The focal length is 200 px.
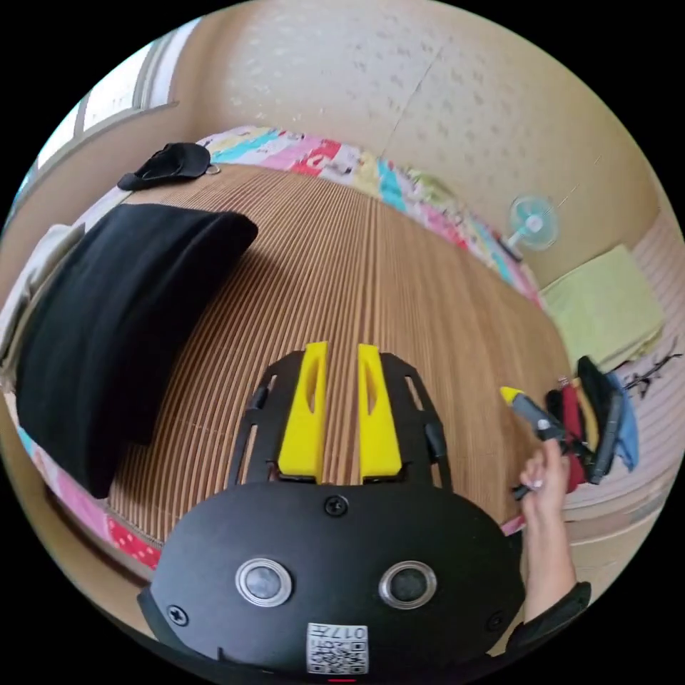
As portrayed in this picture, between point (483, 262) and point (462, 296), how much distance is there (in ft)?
1.251

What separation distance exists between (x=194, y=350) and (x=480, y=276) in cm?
75.8

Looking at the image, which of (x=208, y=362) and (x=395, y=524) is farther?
(x=208, y=362)

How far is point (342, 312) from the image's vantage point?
28.3cm

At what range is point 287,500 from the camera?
0.155ft

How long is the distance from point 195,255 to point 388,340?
0.900 feet

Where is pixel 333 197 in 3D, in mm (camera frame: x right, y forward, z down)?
(-34, 438, -401)

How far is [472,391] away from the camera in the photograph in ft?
1.043

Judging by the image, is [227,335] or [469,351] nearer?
[227,335]

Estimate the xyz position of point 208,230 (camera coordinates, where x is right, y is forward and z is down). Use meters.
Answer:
(-0.163, 0.180, -0.141)

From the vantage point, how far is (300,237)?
0.324m

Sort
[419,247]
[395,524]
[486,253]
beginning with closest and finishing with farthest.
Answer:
[395,524], [419,247], [486,253]

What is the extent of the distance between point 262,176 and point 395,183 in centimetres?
59.9

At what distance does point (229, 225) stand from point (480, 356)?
19.28 inches

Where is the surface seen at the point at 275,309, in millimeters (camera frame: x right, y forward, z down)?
(-92, 250, -54)

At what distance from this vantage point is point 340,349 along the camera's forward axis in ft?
0.843

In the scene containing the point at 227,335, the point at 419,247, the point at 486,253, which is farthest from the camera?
the point at 486,253

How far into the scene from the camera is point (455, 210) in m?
0.847

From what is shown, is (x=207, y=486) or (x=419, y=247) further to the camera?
(x=419, y=247)

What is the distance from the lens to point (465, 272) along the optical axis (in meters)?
0.512

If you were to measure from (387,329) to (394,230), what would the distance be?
12.83 inches

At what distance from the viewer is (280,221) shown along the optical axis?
0.328m

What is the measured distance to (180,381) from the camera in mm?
178
